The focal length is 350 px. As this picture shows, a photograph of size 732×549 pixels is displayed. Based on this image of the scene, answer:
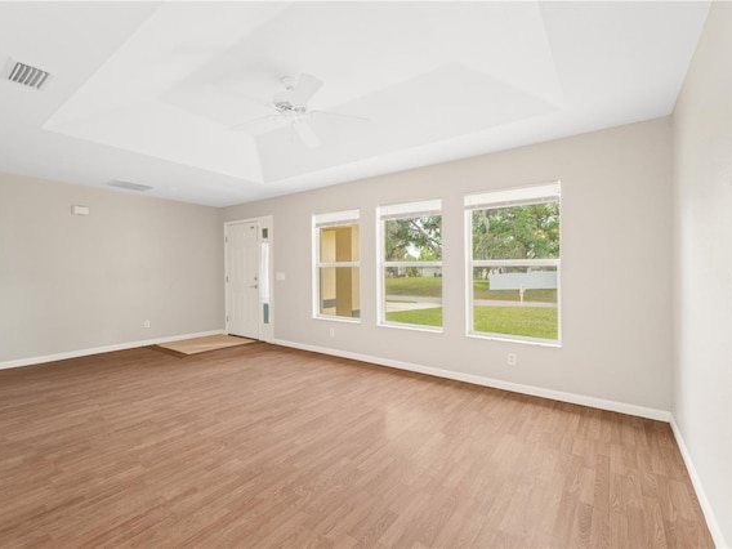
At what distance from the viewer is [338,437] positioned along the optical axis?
2.78 m

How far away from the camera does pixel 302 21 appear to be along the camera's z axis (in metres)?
2.31

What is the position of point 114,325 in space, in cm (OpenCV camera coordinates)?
(-415, 84, 584)

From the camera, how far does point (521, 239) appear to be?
3.82 metres

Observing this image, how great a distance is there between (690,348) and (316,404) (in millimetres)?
2964

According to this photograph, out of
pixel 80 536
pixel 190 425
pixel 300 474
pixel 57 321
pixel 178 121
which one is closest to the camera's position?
pixel 80 536

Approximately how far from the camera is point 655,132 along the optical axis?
9.89 ft

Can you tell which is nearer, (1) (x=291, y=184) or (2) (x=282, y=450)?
(2) (x=282, y=450)

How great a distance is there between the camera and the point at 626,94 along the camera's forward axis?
263 cm

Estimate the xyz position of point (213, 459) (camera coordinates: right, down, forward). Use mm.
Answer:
(-1061, 1286, 2462)

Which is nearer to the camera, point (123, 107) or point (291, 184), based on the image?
point (123, 107)

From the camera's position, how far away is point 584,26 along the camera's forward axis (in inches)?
77.5

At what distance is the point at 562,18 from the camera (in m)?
1.92

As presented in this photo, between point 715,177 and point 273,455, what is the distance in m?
3.06

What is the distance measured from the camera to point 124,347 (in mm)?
5948

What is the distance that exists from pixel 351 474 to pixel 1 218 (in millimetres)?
5765

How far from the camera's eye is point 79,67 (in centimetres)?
240

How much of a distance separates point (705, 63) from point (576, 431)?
2.57 meters

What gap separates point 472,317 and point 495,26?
2839 mm

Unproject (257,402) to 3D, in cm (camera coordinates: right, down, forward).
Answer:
(-109, 128, 353)

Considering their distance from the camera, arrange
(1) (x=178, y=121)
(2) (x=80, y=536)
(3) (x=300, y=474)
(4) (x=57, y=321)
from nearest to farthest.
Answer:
(2) (x=80, y=536), (3) (x=300, y=474), (1) (x=178, y=121), (4) (x=57, y=321)

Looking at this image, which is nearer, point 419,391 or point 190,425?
point 190,425

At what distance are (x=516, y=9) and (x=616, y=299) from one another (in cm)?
252
